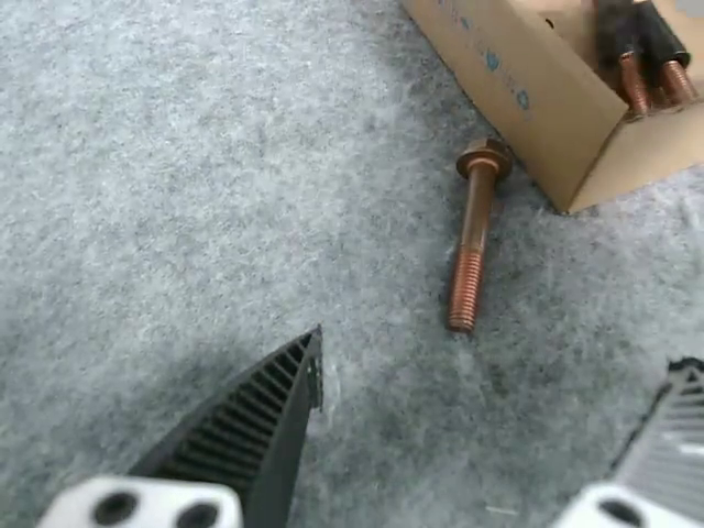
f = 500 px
What distance is the spot at (356, 277) from the camera at in centimetres?
Answer: roughly 18.0 centimetres
How far into the scene is the spot at (480, 195), counting from the camera in centimetres?
Answer: roughly 18.5 centimetres
So how far away from us is the spot at (31, 391) in this picture in centimetres?
Answer: roughly 16.5 centimetres
Depth reading at the spot at (402, 468) in centimetres?
Answer: roughly 14.7 centimetres
How far from the camera would you say the spot at (444, 40) is in centimetres?
Answer: roughly 22.6 centimetres
How far does the camera sit from the spot at (34, 465) in centimetres?
Answer: roughly 15.3 centimetres
Would you say the spot at (132, 367) lies more than 30 centimetres from where the camera is? Reply YES or NO.
Answer: NO
